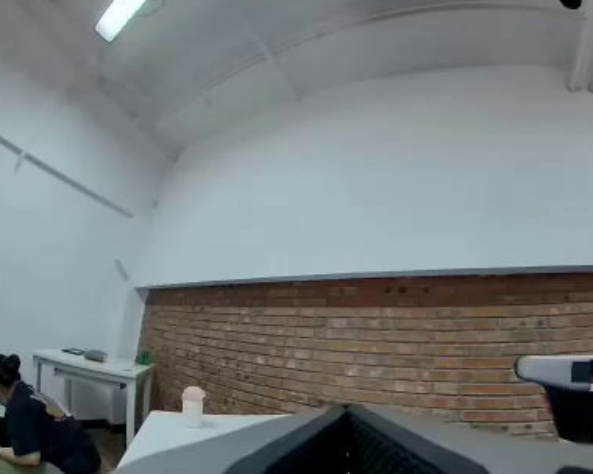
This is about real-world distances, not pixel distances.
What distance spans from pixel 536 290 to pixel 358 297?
2.878 ft

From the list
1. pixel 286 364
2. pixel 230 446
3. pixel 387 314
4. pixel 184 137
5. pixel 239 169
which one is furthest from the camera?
pixel 184 137

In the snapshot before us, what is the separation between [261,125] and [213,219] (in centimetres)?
99.5

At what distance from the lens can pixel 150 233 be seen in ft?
7.995

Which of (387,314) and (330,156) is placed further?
(330,156)

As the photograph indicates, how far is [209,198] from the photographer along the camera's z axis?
204.0 cm

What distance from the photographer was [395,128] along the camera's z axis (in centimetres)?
137.3

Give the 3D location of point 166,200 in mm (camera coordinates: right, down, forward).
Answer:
(-1437, -433, 2566)

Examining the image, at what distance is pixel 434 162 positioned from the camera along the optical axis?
1127 mm

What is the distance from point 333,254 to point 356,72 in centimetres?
160.9

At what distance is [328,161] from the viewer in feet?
4.960

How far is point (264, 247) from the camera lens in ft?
4.748

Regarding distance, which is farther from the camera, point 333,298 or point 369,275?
point 333,298

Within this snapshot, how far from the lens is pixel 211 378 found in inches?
55.14

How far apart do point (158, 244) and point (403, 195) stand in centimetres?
219.0

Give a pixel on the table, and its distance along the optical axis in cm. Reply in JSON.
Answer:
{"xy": [170, 429], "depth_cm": 57.4}

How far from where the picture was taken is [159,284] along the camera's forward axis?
1.922m

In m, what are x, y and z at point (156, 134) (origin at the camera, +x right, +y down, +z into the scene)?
(-1.700, -1.268, 2.729)
